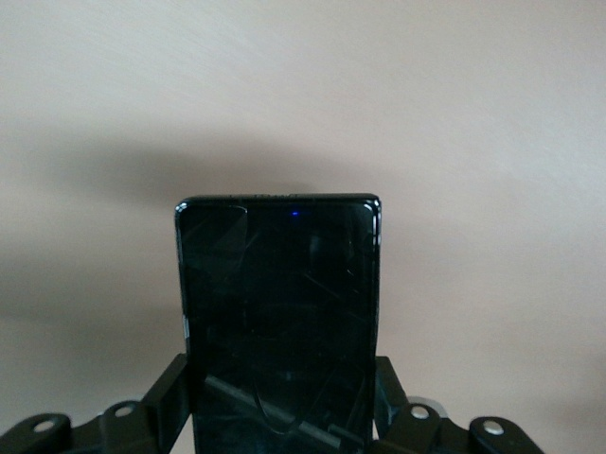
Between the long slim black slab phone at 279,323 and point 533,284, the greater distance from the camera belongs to point 533,284.
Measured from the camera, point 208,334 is 13.8 cm away.
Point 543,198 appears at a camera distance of 24.9 cm.
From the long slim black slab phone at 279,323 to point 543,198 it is 21.3 cm.
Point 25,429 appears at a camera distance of 9.9 cm.
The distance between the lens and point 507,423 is 10.0 cm.
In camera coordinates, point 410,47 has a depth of 19.6 cm.
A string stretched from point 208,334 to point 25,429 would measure 5.8 cm.
